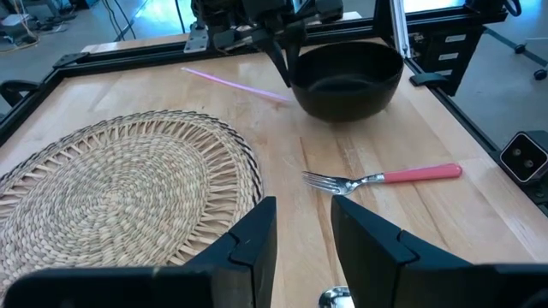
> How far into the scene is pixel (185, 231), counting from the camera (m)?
0.306 metres.
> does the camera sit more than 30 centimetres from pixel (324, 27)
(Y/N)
Y.
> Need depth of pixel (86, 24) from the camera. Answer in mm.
3656 millimetres.
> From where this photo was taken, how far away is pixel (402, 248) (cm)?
6.4 centimetres.
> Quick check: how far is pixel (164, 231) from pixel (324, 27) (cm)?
58.9 centimetres.
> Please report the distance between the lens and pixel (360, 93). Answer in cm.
34.0 centimetres.
